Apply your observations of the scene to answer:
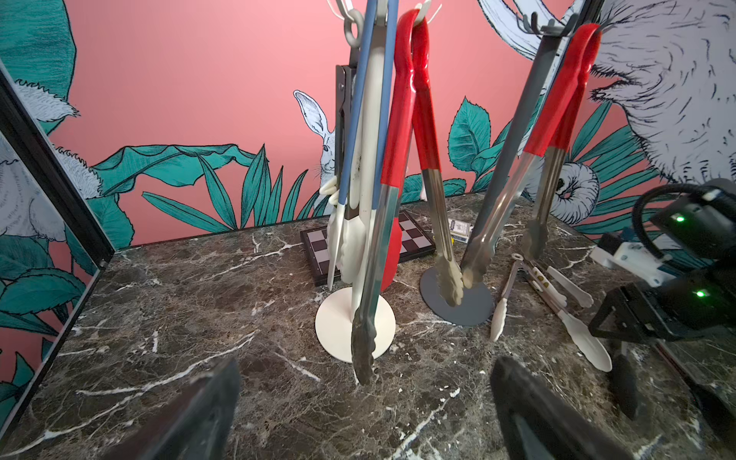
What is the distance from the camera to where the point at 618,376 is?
38.3cm

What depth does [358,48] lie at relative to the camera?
20.0 cm

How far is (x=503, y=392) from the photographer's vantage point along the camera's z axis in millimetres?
87

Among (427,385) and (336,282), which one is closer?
(427,385)

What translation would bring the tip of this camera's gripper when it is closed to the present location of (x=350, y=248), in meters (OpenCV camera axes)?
(-0.012, -0.024, 0.188)

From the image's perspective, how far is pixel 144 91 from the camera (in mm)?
470

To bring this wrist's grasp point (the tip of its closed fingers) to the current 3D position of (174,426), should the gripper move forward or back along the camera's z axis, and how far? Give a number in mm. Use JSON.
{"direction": "back", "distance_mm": 30}

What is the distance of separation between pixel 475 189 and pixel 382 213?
0.79 metres

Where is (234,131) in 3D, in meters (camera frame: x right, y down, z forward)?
(-0.273, -0.184, 0.556)

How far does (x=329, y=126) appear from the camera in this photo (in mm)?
621

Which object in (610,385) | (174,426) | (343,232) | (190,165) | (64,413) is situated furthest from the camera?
(190,165)

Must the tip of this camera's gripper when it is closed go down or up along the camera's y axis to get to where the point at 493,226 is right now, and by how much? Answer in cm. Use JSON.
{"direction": "up", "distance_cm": 4.6}

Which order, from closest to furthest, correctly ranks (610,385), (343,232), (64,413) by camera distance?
(343,232) → (64,413) → (610,385)

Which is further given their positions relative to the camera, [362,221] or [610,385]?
[610,385]

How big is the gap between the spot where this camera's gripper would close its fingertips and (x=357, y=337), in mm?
157

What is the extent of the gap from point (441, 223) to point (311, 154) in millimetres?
445

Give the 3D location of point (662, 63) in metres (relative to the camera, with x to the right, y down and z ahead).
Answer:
(0.660, -0.328, 0.563)

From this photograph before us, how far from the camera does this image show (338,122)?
235mm

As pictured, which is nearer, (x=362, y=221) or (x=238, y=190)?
(x=362, y=221)

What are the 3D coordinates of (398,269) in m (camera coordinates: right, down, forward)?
(0.080, 0.095, 0.562)

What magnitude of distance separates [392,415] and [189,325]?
0.35 meters

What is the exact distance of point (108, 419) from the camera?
32.7 cm

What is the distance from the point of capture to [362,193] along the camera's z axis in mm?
253

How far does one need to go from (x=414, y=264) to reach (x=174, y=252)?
0.53 m

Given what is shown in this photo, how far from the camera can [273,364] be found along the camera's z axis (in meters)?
0.39

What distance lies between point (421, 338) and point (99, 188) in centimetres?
68.5

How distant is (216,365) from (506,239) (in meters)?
0.67
